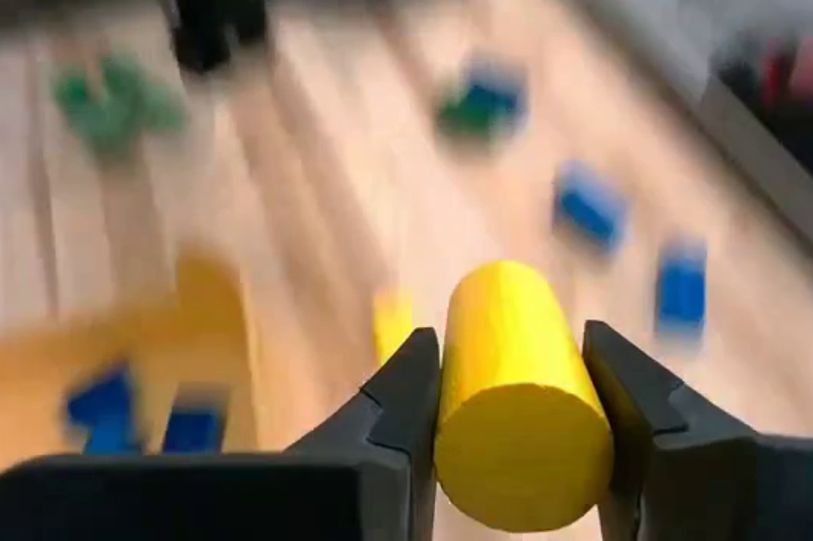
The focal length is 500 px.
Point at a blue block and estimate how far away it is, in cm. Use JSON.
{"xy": [587, 203], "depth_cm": 41.6}
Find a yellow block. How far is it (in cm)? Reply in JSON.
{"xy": [523, 451], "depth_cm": 7.4}
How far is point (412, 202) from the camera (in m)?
0.453
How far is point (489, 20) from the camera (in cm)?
56.9
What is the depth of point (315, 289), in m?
0.413
